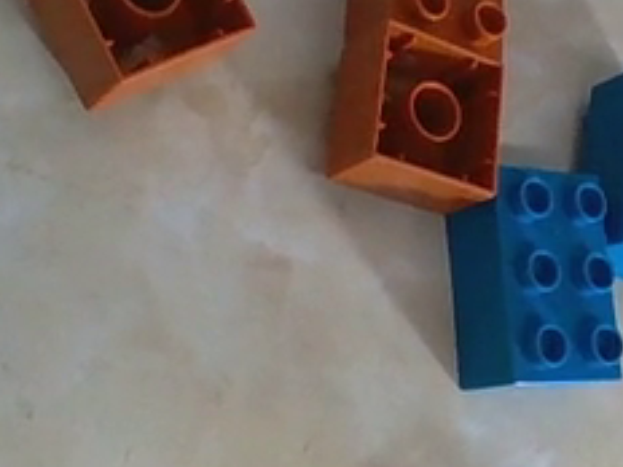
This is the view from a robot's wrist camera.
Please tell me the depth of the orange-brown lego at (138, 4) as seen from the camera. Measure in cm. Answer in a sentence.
That's 20.4 centimeters.

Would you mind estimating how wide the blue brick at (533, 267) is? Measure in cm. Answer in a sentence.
I'd say 3.6 centimeters.

